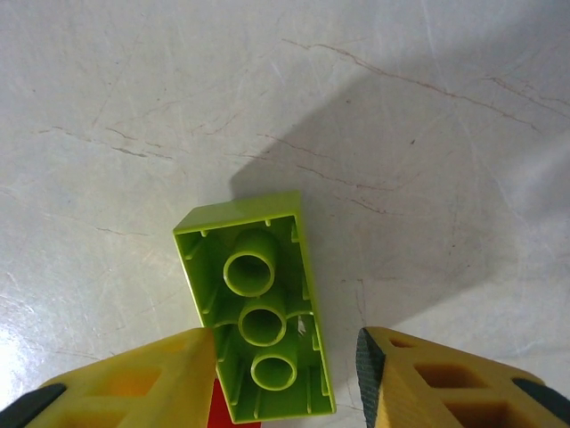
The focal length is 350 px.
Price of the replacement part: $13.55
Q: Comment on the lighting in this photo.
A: The lighting is uneven, with a bright glare at the lower left and a broad soft shadow to the right.
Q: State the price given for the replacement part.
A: The replacement part costs $13.55.
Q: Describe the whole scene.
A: A hollow toy brick in lime green lies with its open underside showing on a scratched, pale grey surface. Two yellow gripper fingers with dark pads reach in from the bottom edge, and a bit of something red shows beside the brick.
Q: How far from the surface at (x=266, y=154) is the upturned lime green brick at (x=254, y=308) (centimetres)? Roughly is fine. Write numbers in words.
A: four centimetres
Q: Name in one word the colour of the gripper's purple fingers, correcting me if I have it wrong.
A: Yellow
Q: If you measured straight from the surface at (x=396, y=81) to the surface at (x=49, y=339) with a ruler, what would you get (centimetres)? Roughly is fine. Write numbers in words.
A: fifteen centimetres
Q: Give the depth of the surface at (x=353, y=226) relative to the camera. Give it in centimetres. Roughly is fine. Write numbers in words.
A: eleven centimetres
